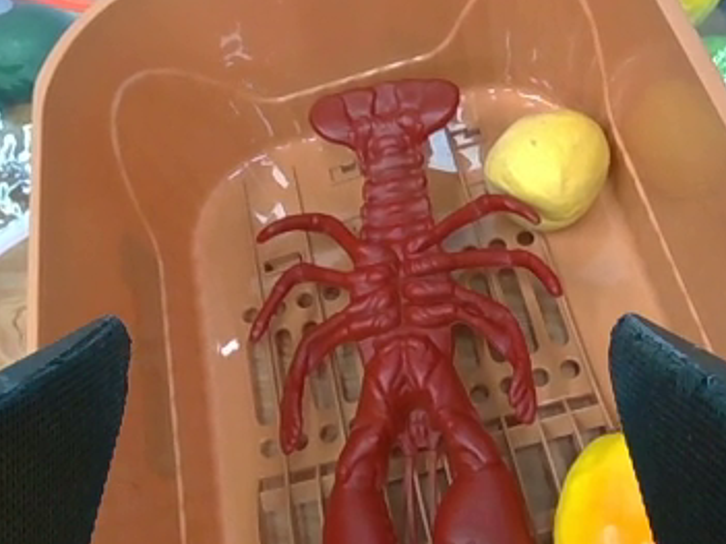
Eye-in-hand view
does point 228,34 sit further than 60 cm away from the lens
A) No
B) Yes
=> A
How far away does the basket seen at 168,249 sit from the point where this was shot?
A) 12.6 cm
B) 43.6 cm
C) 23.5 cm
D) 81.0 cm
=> B
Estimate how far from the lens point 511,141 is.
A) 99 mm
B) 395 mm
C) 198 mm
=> B
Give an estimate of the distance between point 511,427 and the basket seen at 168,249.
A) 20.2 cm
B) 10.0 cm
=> A
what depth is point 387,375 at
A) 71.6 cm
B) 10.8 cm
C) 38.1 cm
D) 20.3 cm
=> C
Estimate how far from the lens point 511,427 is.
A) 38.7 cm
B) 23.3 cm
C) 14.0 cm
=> A
